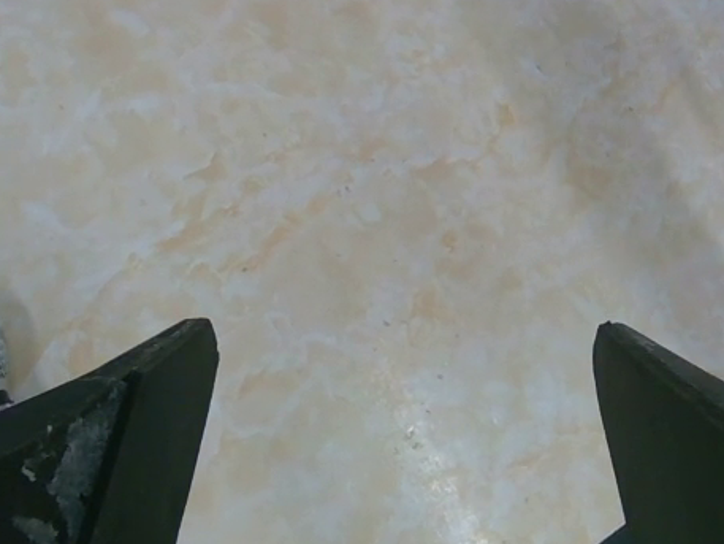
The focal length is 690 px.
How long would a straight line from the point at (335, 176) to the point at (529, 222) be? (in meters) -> 0.139 meters
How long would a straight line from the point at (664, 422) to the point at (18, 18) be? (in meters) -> 0.427 meters
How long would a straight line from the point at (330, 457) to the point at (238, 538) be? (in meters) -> 0.062 meters
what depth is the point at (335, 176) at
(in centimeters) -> 43.5 centimeters
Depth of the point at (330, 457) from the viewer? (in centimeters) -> 38.3 centimeters
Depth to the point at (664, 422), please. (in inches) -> 4.2 inches
